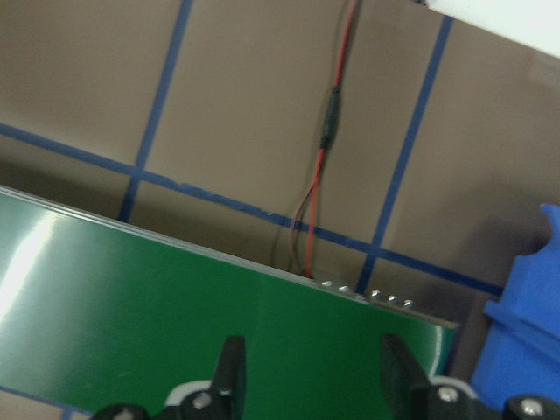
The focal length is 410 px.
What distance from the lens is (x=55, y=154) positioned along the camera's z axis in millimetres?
380

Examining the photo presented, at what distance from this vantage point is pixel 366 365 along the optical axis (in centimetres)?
33.5

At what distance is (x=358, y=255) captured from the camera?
39.9 centimetres

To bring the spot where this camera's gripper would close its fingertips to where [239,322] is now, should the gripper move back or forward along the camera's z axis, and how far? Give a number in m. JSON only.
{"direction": "forward", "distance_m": 0.169}

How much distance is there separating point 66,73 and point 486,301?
0.461m

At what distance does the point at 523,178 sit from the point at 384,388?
1.107 feet

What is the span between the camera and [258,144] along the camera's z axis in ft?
1.270

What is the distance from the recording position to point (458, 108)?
0.393m

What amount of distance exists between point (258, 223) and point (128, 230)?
122mm

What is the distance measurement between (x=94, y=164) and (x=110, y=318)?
5.78 inches

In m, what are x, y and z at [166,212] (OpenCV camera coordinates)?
(-0.110, 0.002, 0.388)

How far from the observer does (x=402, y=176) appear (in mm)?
395

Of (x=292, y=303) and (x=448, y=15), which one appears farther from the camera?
(x=448, y=15)

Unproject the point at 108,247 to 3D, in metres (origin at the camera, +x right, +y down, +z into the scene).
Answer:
(-0.136, 0.029, 0.320)

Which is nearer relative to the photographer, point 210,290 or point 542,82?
point 210,290

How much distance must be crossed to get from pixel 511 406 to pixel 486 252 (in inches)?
13.21

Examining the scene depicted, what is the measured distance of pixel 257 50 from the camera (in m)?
0.381

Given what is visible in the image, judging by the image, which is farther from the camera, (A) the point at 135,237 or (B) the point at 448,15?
(B) the point at 448,15

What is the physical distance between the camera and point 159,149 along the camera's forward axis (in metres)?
0.383

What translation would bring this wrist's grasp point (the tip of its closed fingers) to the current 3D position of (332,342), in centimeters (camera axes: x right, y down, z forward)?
(3.0, 5.1, 17.3)

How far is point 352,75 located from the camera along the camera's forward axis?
0.386 meters

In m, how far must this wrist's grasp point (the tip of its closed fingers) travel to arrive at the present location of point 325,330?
0.178

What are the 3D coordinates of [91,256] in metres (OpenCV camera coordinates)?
(-0.150, 0.037, 0.320)

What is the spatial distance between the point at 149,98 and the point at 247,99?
9.1 centimetres

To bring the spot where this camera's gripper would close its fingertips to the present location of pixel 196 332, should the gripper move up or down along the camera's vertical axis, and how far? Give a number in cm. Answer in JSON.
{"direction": "down", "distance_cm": 4.1}
